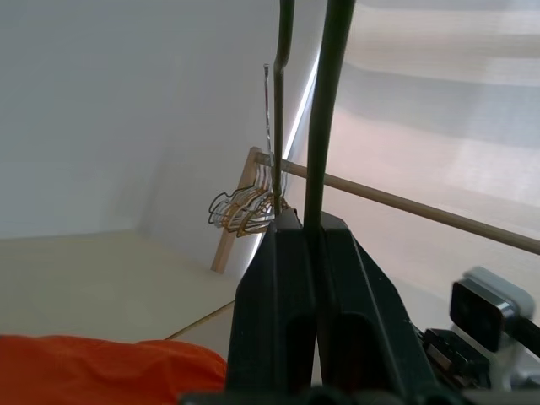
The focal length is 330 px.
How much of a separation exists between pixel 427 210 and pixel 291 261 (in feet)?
2.443

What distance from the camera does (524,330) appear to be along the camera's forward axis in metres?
0.222

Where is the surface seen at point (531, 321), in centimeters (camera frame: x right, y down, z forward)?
(17.9, 8.2, 22.5)

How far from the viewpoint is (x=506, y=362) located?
9.04 inches

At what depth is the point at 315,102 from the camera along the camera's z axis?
6.6 centimetres

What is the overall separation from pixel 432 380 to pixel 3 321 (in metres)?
0.526

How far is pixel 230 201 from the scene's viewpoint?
31.56 inches

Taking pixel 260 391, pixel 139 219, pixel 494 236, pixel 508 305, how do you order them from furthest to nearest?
pixel 139 219
pixel 494 236
pixel 508 305
pixel 260 391

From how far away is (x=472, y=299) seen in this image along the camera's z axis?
0.793 feet

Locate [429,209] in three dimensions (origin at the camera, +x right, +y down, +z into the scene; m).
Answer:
(0.349, 0.015, 0.728)

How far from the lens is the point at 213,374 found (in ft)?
1.261

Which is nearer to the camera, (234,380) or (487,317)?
(234,380)

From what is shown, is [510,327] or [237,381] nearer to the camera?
[237,381]

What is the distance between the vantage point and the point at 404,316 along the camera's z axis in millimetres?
64

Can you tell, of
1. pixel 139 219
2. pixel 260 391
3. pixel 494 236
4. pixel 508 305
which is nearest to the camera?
pixel 260 391

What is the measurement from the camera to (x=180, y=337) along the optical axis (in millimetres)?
507

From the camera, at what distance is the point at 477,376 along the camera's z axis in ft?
0.755

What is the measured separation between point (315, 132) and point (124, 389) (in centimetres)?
37.9

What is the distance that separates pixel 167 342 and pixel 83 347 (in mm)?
94

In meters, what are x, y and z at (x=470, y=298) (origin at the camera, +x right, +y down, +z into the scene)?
(0.148, 0.071, 0.243)

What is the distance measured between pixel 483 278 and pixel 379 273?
0.770 feet
